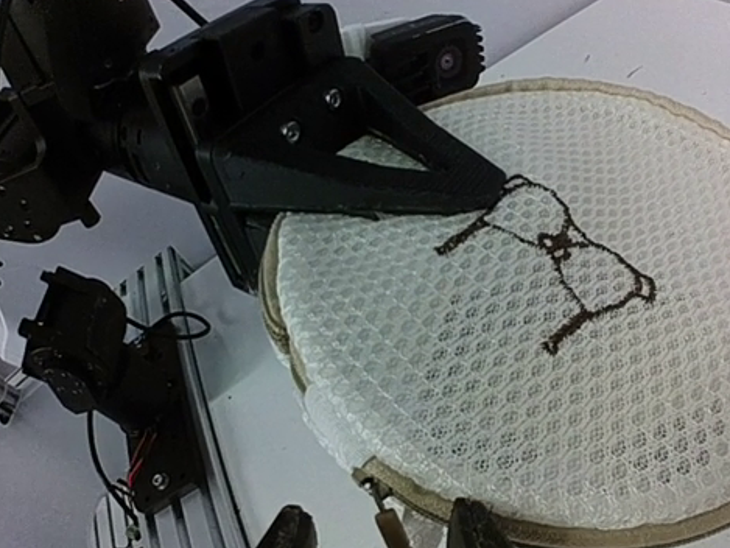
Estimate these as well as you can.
- If I'm looking through this camera, how far away is the spot at pixel (322, 344)?
A. 120 millimeters
B. 72 millimeters
- A
- Is the spot at pixel (570, 168) nearer than 90 millimeters to the camera or not?
A. Yes
B. No
- B
- For this image, determine the depth of the spot at pixel (260, 500).
A. 360 millimeters
B. 505 millimeters
- A
- What depth would a depth sensor at the camera report for the spot at pixel (600, 403)?
A. 211 millimeters
B. 103 millimeters
- B
- I'd like to know which is nearer the camera: the spot at pixel (623, 95) or the spot at pixel (589, 8).
A. the spot at pixel (589, 8)
B. the spot at pixel (623, 95)
- B
- Measure the straight-line distance from the spot at pixel (570, 168) to the spot at pixel (713, 28).
A. 130 millimeters
B. 951 millimeters
C. 490 millimeters
D. 252 millimeters
- C
- How far away does the spot at pixel (713, 28) sit from the point where this was shot?
A. 1662 millimeters
B. 234 millimeters
C. 864 millimeters
D. 449 millimeters
- D
